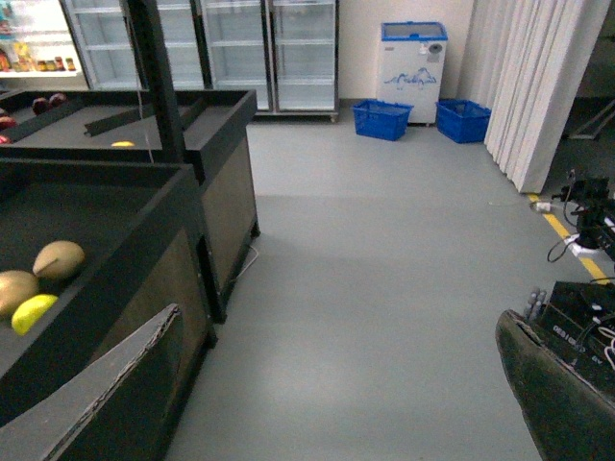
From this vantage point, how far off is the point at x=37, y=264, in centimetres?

73.5 centimetres

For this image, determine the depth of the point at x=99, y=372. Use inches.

2.9 inches

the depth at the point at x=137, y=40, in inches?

34.9 inches

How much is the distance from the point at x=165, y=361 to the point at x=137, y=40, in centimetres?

100.2 centimetres

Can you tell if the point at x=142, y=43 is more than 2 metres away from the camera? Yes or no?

no

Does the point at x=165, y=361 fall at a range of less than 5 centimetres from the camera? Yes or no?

no

